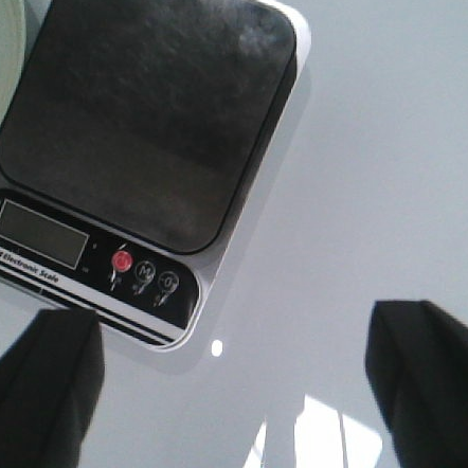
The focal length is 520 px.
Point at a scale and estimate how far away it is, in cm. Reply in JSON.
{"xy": [163, 68], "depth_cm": 28.7}
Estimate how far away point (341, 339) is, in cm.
30.8
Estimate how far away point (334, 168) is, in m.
0.314
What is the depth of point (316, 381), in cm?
30.8
